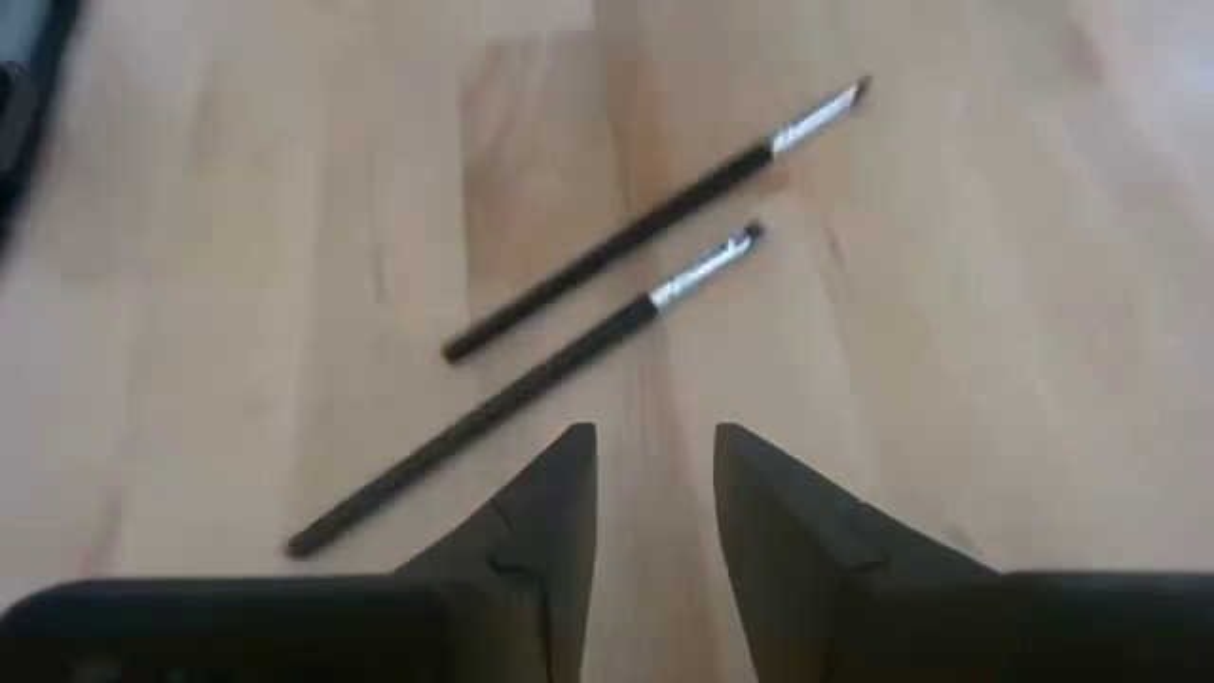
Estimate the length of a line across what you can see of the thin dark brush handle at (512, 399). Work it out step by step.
Actual size ≈ 10.6 cm
Opposite edges: (288, 554), (652, 303)
Size in the image = √((652 - 288)² + (554 - 303)²) = 442 px
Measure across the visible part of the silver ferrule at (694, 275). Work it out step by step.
Actual size ≈ 3.6 cm
Opposite edges: (653, 304), (762, 228)
Size in the image = √((762 - 653)² + (304 - 228)²) = 133 px
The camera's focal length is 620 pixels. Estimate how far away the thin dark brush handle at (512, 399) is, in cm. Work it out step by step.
Depth = focal length × actual size / size in the image = 620 × 10.6 / 442 = 14.9 cm
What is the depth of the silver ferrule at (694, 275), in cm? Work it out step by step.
Depth = focal length × actual size / size in the image = 620 × 3.6 / 133 = 16.8 cm
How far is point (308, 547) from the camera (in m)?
0.143
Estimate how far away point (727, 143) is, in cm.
17.6
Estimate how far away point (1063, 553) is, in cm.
12.5
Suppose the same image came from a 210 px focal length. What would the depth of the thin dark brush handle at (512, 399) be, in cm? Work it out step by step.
Depth = focal length × actual size / size in the image = 210 × 10.6 / 442 = 5.0 cm
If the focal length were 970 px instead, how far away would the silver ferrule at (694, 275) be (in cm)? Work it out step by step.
Depth = focal length × actual size / size in the image = 970 × 3.6 / 133 = 26.3 cm
